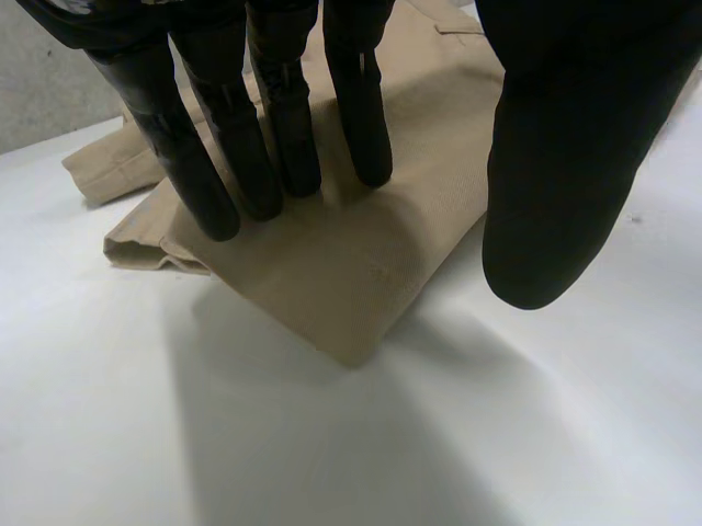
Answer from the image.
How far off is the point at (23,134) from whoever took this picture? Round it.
61 cm
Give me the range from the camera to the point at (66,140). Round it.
61 cm
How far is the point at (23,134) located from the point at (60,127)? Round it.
5 cm
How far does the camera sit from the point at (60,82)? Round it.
61 cm
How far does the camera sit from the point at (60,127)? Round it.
63 cm
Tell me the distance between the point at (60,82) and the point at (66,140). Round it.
8 cm
